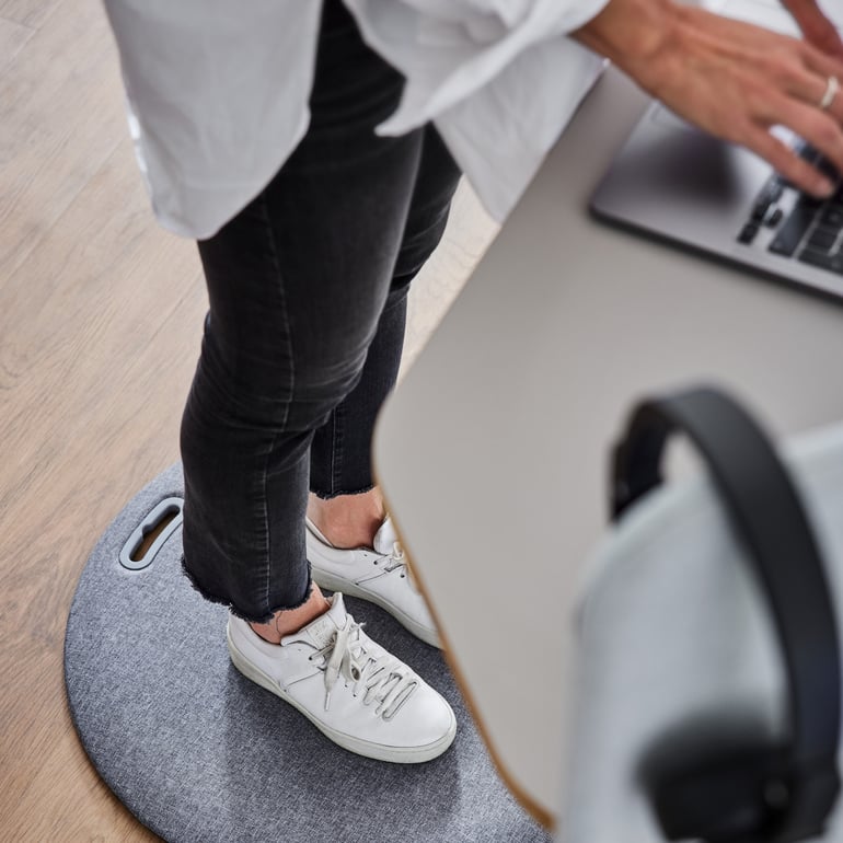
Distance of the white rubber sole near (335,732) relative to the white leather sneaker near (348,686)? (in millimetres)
48
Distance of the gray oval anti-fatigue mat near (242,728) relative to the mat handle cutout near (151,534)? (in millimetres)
269
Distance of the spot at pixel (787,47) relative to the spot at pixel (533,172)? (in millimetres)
198
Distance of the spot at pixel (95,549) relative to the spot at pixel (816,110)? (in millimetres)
1013
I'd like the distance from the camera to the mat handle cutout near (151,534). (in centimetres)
189.0
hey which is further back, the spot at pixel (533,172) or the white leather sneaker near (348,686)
white leather sneaker near (348,686)
